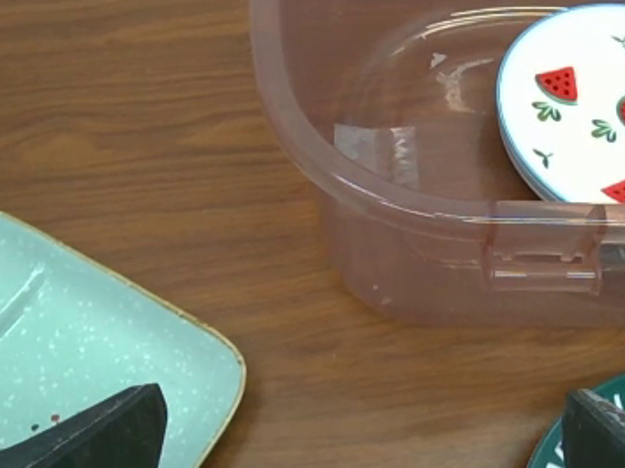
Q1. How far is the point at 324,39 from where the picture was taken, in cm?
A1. 45.2cm

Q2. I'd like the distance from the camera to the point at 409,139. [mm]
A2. 475mm

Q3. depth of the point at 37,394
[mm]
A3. 378mm

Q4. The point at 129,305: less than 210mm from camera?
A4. nope

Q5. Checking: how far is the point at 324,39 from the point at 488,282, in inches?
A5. 9.7in

